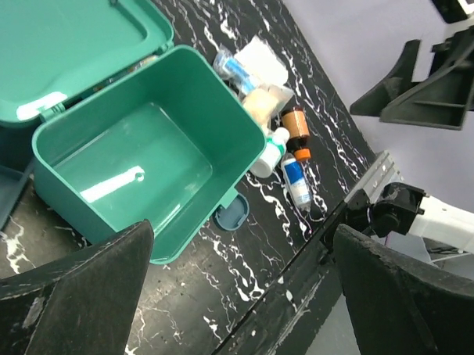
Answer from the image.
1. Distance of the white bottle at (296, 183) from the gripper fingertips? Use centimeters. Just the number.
40.6
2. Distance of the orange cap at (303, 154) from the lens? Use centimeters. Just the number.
56.9
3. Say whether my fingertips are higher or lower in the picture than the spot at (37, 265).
Higher
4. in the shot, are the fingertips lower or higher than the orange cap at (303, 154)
Lower
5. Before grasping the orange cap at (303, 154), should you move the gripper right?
Yes
